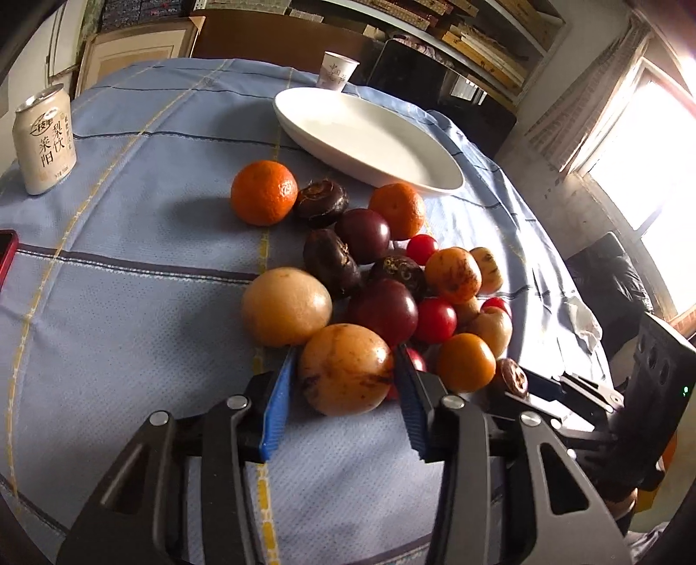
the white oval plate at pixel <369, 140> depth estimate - 0.334 metres
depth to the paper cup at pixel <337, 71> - 0.394 metres
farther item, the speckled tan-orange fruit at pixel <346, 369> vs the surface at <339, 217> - The surface at <339, 217>
